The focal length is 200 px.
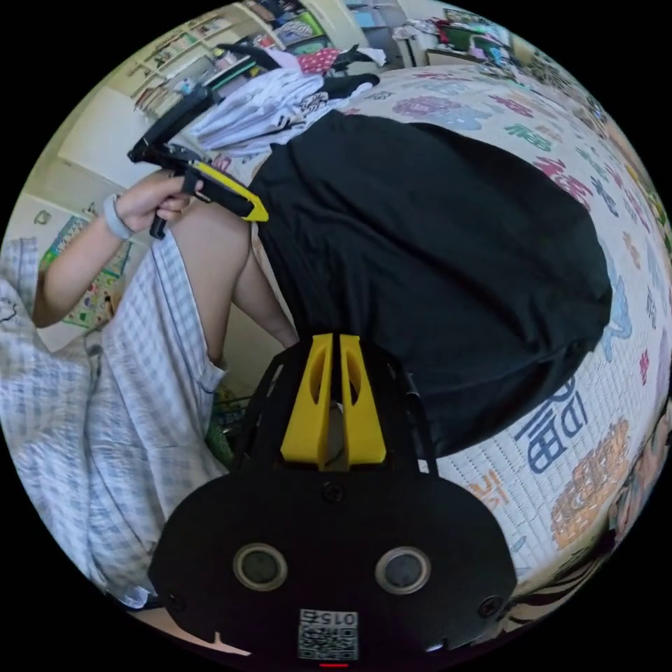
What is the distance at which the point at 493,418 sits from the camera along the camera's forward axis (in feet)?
0.432

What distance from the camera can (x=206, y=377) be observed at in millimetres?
258

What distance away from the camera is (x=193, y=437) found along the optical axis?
0.202 m

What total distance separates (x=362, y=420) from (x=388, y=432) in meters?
0.011

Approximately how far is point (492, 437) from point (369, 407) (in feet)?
0.495

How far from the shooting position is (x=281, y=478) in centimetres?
4.6

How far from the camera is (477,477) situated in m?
0.130

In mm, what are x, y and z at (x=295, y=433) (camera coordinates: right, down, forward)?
(-15, 33, 65)

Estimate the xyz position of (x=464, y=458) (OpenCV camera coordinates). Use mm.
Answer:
(116, 108, 139)

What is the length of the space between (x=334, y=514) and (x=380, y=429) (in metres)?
0.035

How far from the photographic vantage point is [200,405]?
0.245m

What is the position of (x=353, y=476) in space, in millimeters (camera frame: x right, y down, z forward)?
(4, 38, 48)

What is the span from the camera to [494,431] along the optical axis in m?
0.129

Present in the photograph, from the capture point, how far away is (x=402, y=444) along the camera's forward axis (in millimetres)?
61

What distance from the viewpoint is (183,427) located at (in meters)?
0.188

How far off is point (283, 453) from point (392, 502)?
38 millimetres

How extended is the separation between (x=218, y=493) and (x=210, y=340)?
0.965 feet
